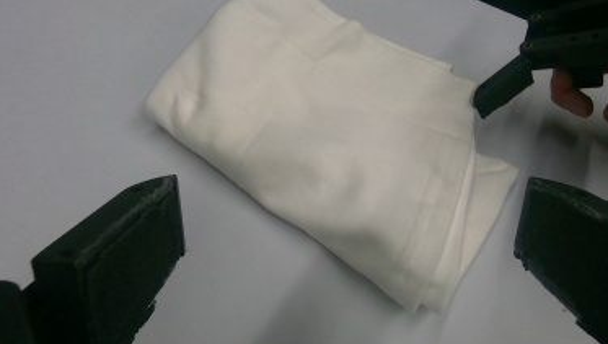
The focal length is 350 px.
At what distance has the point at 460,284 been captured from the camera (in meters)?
0.176

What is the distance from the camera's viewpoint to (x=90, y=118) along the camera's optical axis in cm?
20.6

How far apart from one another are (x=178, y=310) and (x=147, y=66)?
0.165m

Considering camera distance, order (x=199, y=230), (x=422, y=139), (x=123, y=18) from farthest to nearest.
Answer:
1. (x=123, y=18)
2. (x=422, y=139)
3. (x=199, y=230)

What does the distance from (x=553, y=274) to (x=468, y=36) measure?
0.310 m

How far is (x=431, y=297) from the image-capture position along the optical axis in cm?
14.9

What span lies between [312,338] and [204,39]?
0.549ft

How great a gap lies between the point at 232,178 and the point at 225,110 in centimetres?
3.7

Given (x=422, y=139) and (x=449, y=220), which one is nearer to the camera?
(x=449, y=220)

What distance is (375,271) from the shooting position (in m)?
0.158

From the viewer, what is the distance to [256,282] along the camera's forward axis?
0.162m

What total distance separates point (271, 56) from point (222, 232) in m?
0.107

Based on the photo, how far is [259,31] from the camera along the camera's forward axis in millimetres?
212

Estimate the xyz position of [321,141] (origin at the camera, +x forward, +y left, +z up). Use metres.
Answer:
(0.184, -0.010, 0.016)

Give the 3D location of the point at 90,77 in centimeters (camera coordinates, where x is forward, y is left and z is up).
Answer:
(22.5, 13.5, 6.0)

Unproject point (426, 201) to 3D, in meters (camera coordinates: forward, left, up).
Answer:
(0.170, -0.060, -0.014)

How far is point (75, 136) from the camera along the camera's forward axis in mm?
197

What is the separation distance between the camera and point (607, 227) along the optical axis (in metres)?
0.064

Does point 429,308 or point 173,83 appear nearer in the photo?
point 429,308

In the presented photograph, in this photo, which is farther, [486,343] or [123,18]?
[123,18]

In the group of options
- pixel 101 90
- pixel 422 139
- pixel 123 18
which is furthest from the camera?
pixel 123 18

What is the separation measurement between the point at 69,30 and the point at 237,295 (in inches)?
8.82

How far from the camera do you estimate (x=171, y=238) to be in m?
0.083
